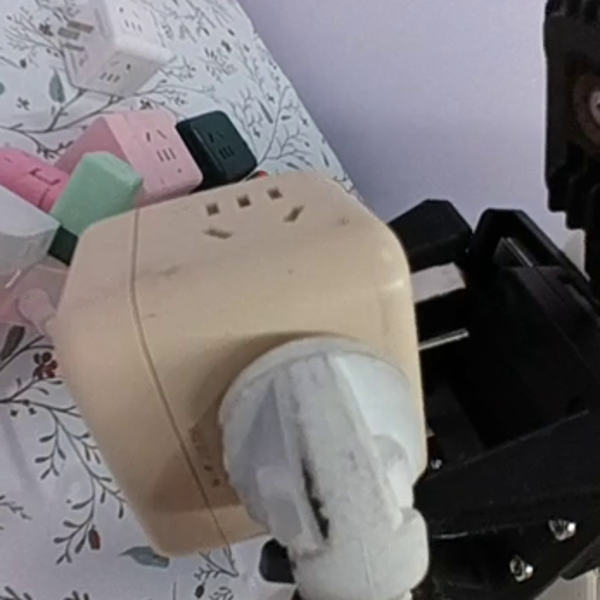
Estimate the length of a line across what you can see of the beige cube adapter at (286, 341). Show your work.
Physical size ≈ 5.5 cm
Edge pixels: (81, 410), (413, 300)
Size in the image = √((413 - 81)² + (410 - 300)²) = 350 px
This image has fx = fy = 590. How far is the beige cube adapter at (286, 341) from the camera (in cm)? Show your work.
Distance from the camera = focal length × physical size / size in the image = 590 × 5.5 / 350 = 9.3 cm
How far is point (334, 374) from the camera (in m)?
0.080
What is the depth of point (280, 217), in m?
0.100
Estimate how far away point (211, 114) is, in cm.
41.0
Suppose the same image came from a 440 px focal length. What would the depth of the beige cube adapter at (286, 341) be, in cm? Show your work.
Distance from the camera = focal length × physical size / size in the image = 440 × 5.5 / 350 = 6.9 cm
